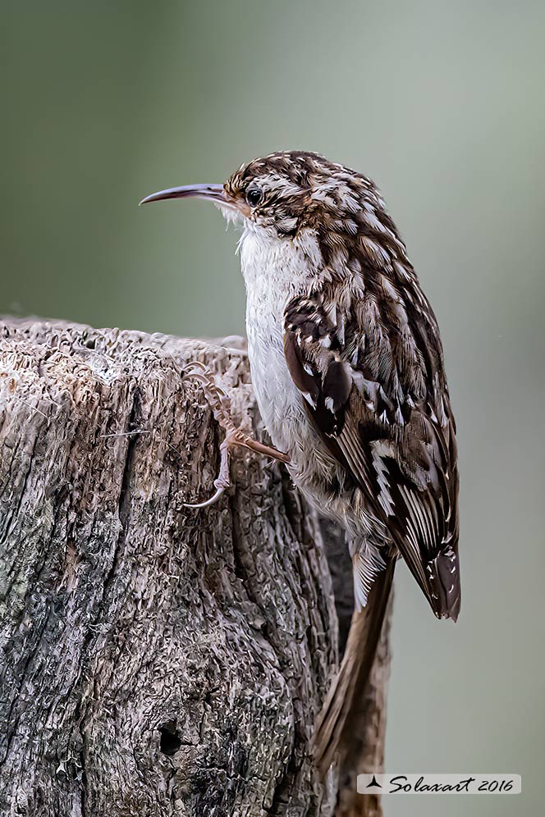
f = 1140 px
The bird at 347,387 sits 188 mm from the camera.
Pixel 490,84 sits 244 mm from the camera.
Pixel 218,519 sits 194 mm from the camera.
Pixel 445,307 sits 241 mm from the camera.
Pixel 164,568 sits 186 mm from the camera.
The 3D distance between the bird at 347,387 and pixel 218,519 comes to 32 mm.
